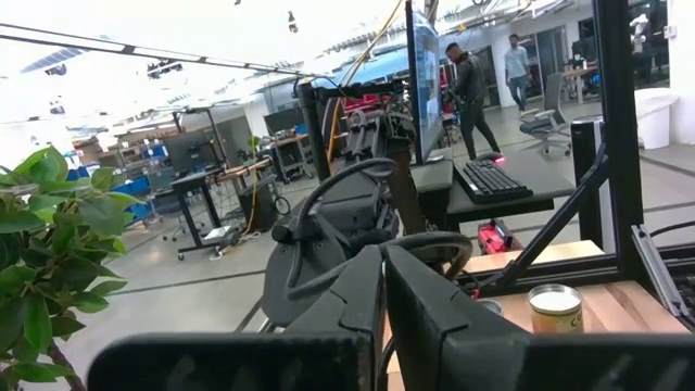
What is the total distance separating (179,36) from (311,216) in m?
4.876

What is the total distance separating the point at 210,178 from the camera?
4.799m

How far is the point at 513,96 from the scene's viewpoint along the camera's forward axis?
5.081 meters

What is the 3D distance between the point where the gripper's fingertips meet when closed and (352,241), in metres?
0.191

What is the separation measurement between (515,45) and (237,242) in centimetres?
475.2

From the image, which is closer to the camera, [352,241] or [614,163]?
[352,241]

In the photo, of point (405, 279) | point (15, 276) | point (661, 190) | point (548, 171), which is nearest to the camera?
point (405, 279)

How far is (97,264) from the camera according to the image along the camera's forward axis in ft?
1.018

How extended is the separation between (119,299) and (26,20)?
2.779 m

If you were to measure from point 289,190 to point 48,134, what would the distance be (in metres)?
3.363

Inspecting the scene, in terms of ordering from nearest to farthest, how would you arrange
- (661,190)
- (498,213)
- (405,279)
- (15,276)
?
(405,279), (15,276), (498,213), (661,190)

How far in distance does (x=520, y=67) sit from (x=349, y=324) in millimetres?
5782

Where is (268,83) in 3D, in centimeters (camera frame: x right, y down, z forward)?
(-127.1, -179.9, 544.8)

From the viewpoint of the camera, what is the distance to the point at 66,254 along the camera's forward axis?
0.291m

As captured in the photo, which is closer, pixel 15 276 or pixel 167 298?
pixel 15 276

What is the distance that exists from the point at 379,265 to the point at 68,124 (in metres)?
6.252

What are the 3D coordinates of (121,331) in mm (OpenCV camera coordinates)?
(-2044, 1182, 3099)

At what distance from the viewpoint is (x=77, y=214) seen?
28.4 cm

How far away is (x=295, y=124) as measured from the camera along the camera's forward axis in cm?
568.4

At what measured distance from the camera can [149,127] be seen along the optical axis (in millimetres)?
5241

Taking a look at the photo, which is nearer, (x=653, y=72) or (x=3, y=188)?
(x=3, y=188)

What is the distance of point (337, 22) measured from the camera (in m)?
5.086

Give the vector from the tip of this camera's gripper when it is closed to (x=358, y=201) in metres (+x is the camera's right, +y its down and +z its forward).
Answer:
(-0.002, -0.017, 0.233)

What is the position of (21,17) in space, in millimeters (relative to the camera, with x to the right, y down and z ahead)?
(-2717, -1493, 2884)

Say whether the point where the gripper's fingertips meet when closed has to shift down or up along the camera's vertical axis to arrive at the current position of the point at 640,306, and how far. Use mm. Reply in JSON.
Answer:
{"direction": "down", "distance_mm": 159}

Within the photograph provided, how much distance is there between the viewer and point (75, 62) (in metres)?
4.690

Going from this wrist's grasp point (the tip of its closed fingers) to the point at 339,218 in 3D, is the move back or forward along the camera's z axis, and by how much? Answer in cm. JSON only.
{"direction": "forward", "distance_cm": 22.4}
